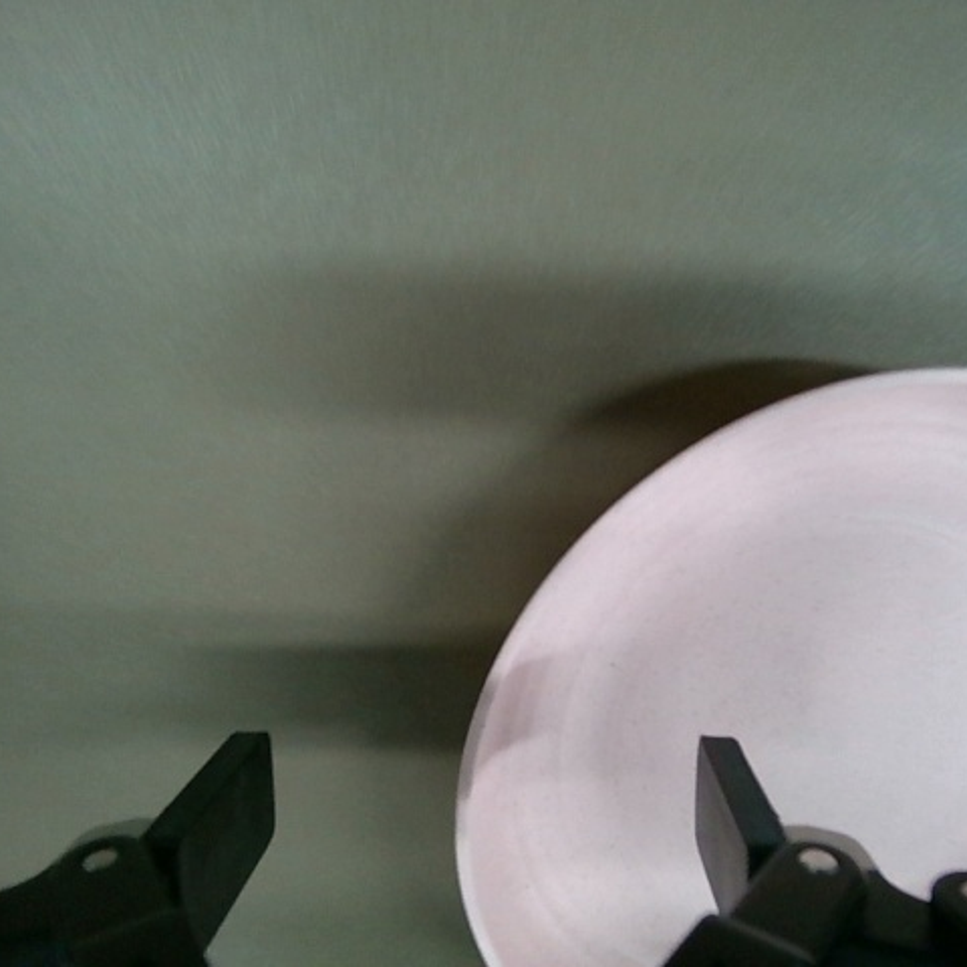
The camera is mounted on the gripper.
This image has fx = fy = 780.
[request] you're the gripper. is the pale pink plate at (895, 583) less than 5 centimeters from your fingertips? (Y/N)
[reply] N
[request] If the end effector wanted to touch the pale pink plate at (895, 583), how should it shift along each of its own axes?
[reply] right: 10.3 centimeters, up: 3.6 centimeters, forward: 3.7 centimeters
